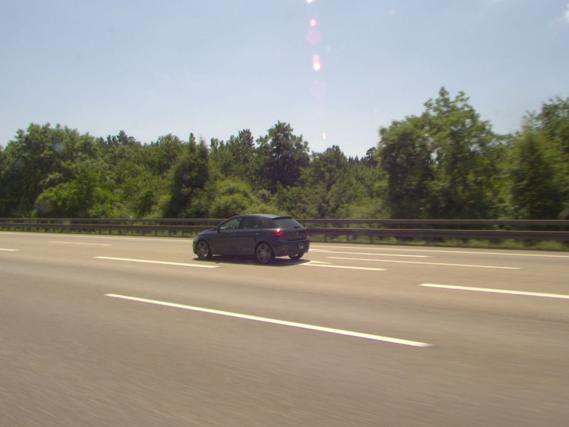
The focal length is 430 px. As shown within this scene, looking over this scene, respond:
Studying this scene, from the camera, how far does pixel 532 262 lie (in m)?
12.0

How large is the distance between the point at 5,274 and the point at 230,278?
5841 mm

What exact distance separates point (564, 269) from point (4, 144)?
196ft

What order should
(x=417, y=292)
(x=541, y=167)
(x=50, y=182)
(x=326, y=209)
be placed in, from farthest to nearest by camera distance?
(x=50, y=182)
(x=326, y=209)
(x=541, y=167)
(x=417, y=292)

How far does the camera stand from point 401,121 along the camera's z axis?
2902 cm

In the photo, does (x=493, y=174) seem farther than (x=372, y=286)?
Yes

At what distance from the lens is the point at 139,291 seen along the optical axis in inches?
340

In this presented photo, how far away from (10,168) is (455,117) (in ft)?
165

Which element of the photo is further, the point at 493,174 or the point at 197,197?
the point at 197,197

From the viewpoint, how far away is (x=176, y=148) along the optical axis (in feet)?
241

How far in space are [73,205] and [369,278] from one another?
135 feet

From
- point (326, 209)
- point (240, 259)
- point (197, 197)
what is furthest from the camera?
point (197, 197)

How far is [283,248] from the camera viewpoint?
41.1 feet

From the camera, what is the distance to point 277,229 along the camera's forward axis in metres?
12.7

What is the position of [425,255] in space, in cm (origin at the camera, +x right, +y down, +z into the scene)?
(481, 138, 1445)

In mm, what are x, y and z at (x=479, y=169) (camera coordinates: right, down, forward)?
(10903, -2367, 23331)

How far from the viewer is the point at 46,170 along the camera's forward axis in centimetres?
5814

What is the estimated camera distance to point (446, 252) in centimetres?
1562

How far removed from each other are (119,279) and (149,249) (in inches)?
327

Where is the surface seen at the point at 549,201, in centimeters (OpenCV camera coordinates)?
(1243, -56, 1924)

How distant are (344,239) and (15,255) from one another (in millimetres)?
13388

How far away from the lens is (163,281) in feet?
32.3

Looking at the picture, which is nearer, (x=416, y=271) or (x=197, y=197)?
(x=416, y=271)
